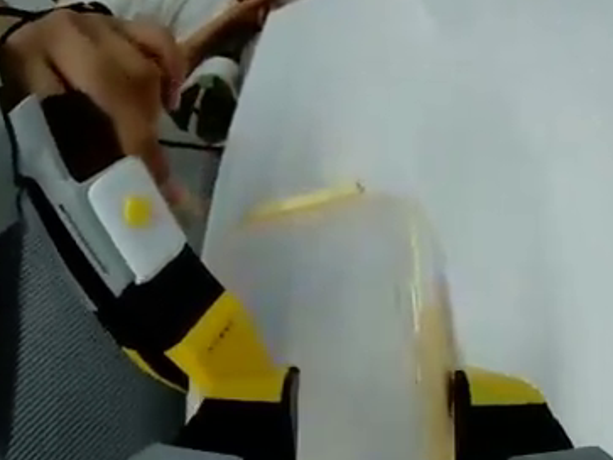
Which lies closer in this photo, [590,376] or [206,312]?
[206,312]

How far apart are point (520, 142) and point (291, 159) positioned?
0.567ft

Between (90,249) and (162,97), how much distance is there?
3.18 inches

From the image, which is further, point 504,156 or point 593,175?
point 504,156

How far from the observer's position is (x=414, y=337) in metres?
0.181

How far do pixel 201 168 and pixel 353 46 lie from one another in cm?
18.7

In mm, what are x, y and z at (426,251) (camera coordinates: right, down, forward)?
(68, 13, 197)

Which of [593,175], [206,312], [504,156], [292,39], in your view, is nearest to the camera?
[206,312]

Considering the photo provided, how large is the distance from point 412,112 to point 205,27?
58.3 centimetres

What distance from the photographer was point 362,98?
275 mm

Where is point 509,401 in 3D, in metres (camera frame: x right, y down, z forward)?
(0.050, 0.046, 0.074)

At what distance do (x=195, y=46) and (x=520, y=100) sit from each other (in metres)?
0.639

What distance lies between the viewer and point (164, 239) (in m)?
0.092

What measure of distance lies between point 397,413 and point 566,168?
172 mm

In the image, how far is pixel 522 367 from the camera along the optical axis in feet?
0.475

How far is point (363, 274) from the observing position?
0.692 ft

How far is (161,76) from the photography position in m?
0.128

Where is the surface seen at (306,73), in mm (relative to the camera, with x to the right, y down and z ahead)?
(-4, -153, 329)

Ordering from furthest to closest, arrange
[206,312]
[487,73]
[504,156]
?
1. [487,73]
2. [504,156]
3. [206,312]

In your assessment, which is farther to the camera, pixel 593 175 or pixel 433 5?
pixel 433 5

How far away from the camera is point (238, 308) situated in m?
0.101

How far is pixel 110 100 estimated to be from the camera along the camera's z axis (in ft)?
0.326

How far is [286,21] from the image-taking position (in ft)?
1.351
